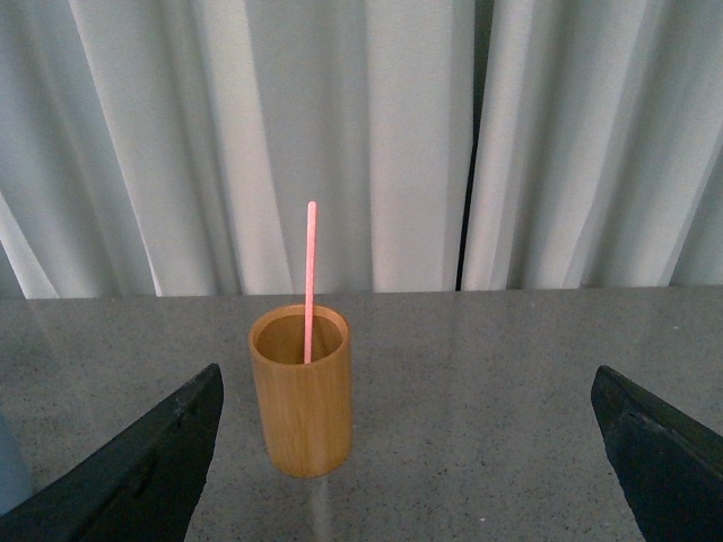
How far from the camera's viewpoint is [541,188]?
0.622 metres

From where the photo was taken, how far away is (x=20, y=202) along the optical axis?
0.573 metres

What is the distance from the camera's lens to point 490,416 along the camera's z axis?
0.454 m

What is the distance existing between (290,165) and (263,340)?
0.852 ft

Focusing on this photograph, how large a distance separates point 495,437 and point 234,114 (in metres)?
0.451

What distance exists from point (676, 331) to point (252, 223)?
1.870 feet

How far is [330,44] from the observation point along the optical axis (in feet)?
1.673

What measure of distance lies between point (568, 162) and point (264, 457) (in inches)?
19.76

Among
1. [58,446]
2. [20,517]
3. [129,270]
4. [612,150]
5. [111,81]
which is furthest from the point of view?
[129,270]

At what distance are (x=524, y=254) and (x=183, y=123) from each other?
0.509m

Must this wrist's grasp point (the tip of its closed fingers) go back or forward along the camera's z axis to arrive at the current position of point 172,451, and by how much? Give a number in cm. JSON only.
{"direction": "back", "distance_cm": 2.2}

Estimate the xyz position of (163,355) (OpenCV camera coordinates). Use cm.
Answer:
(-24.2, 9.5, 54.4)

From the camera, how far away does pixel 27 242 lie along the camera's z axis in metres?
0.604

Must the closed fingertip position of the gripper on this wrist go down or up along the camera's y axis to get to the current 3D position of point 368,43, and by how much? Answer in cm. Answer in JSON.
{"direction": "up", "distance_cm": 28.0}

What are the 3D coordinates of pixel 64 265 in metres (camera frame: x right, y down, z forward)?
(-0.425, -0.016, 0.637)

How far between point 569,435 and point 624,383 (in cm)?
39.5

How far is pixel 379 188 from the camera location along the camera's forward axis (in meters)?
0.580

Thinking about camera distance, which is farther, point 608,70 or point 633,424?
point 608,70

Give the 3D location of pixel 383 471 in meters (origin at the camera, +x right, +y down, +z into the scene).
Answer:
(0.019, 0.174, 0.401)

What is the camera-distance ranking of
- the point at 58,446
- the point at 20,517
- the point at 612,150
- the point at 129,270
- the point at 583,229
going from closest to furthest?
the point at 20,517 → the point at 58,446 → the point at 612,150 → the point at 583,229 → the point at 129,270

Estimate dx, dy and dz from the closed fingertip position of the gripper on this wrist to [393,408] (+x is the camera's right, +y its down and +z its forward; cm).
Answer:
(2.5, 11.4, 36.6)

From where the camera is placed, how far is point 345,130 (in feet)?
1.874

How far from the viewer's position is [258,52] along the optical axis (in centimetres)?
47.6

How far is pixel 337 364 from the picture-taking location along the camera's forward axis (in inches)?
13.62

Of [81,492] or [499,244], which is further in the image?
[499,244]

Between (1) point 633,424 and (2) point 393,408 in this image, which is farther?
(2) point 393,408

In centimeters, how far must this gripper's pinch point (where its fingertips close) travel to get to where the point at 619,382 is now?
4.6
